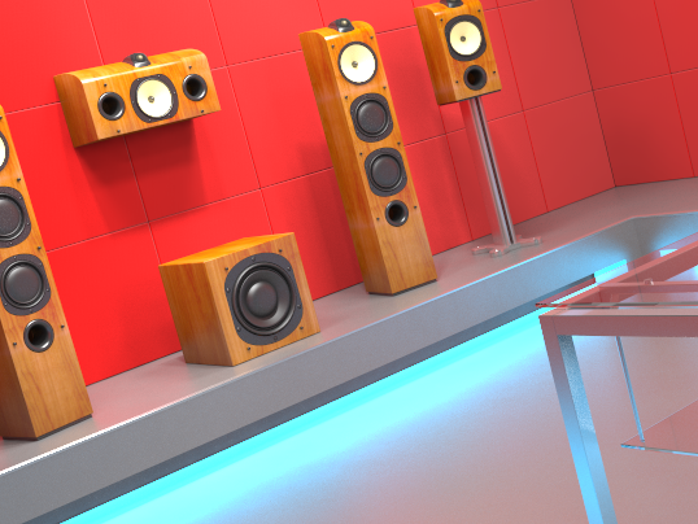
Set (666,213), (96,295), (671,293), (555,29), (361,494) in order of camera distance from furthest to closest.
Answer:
(555,29)
(666,213)
(96,295)
(361,494)
(671,293)

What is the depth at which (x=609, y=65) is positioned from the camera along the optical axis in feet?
18.3

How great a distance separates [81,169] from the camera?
4187 mm

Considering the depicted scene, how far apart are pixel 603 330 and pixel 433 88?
3509 mm

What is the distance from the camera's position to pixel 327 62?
4233mm

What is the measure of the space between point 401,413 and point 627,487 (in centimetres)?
119

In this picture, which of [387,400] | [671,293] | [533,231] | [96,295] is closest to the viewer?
[671,293]

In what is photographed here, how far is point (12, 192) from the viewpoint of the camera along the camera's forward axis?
11.5 feet

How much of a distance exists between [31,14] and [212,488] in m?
1.83

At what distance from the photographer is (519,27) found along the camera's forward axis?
543 cm

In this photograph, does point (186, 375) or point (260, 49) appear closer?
point (186, 375)

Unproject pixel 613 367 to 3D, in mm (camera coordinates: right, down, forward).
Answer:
(814, 326, 3521)

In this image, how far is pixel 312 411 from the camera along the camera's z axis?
13.1 ft

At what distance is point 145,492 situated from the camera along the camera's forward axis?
357 centimetres

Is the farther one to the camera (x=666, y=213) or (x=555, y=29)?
(x=555, y=29)

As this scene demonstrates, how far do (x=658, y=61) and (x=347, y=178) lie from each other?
6.06 ft

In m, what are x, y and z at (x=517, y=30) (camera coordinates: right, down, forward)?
(0.80, -1.10, 5.42)

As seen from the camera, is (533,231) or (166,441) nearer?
(166,441)

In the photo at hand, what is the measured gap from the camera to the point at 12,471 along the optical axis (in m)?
3.22

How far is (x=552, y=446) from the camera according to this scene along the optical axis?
9.73ft

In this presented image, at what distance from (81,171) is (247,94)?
30.1 inches

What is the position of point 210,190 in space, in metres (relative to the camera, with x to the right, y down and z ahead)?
(-0.53, -0.28, 4.48)

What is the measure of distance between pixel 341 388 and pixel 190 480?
0.72 meters
